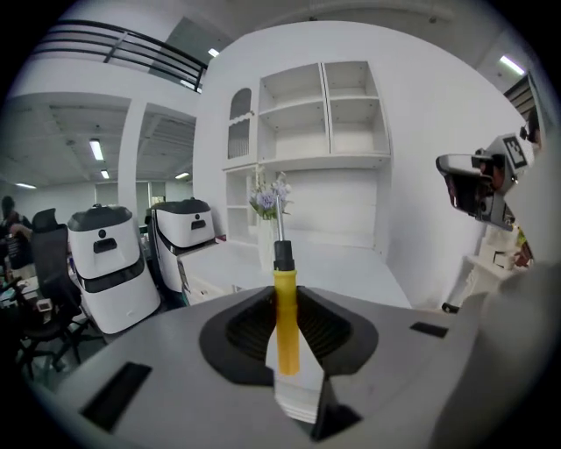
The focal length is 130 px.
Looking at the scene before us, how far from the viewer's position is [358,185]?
76.0 centimetres

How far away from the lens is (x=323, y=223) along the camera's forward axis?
2.952 ft

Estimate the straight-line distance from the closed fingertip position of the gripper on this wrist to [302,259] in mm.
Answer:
552

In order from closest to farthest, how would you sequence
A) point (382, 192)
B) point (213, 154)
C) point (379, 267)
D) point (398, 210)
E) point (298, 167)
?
point (398, 210), point (379, 267), point (382, 192), point (298, 167), point (213, 154)

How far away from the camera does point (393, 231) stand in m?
0.48

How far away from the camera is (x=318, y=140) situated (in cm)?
78.5

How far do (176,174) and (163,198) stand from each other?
1397 millimetres

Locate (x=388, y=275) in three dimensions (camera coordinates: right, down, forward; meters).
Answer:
(0.426, 0.213, 0.427)

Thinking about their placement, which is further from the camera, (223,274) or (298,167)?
(298,167)

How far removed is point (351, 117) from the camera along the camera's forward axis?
2.069ft

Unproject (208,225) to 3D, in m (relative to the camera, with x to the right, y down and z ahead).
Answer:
(-0.748, 0.029, 1.225)

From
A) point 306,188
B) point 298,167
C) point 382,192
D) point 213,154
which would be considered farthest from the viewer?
point 213,154

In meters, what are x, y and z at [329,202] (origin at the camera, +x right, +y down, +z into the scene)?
(0.314, -0.141, 0.861)

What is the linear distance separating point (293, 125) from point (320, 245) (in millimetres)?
838

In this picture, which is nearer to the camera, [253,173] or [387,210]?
[387,210]

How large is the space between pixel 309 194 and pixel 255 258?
0.57 metres

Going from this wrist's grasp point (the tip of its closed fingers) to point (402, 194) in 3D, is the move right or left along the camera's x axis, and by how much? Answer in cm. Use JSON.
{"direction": "right", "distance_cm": 45.5}

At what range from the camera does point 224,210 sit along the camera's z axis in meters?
0.87

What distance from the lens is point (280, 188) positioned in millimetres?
443

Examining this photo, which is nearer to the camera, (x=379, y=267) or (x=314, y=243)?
(x=379, y=267)

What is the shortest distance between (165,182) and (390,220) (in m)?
7.19

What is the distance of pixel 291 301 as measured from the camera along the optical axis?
10.1 cm

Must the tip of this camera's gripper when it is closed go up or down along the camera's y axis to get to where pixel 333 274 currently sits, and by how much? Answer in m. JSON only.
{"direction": "down", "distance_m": 0.153}

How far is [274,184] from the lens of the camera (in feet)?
1.47

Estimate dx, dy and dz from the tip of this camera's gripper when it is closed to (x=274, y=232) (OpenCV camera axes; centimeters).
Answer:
(-3.8, -1.5, 39.4)

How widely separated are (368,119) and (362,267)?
85.6 cm

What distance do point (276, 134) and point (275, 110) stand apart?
0.853 feet
